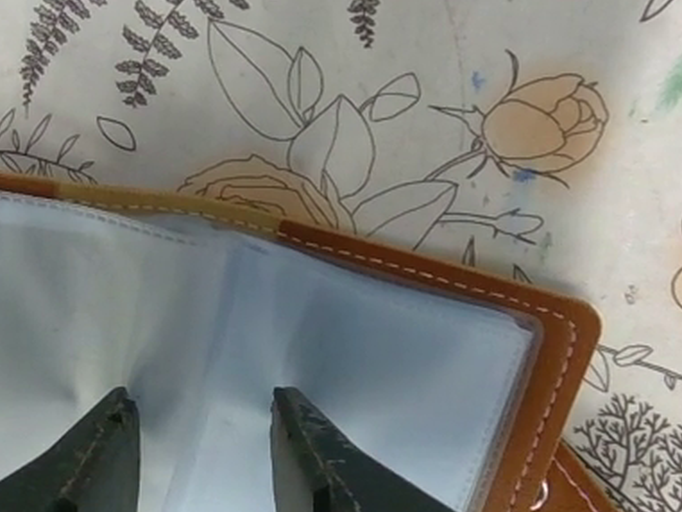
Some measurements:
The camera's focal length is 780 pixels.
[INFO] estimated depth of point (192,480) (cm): 15.5
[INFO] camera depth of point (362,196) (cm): 14.5
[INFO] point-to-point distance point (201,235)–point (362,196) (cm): 3.0
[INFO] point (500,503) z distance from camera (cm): 14.4
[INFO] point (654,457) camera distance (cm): 14.9
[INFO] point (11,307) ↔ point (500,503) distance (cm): 9.6
